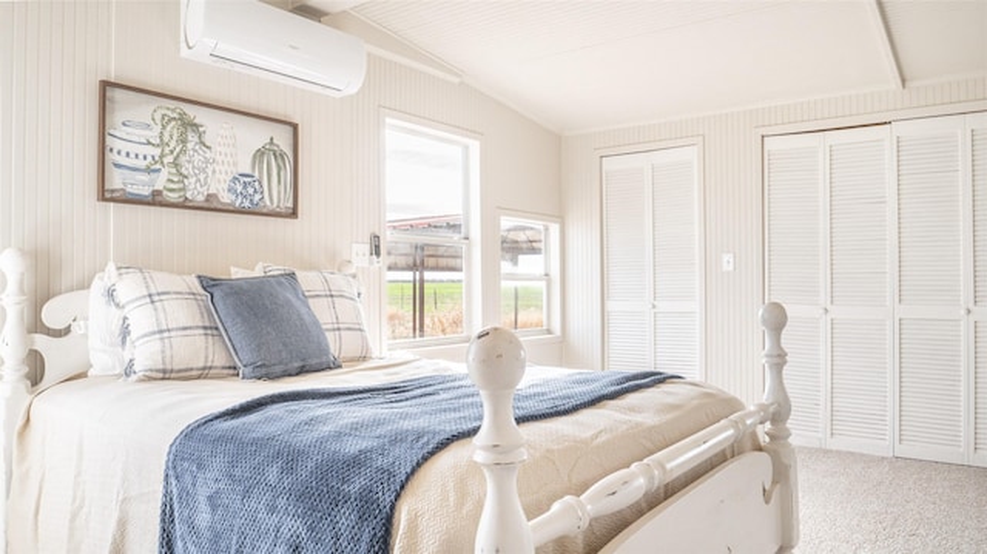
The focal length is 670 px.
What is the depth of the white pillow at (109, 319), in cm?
223.8
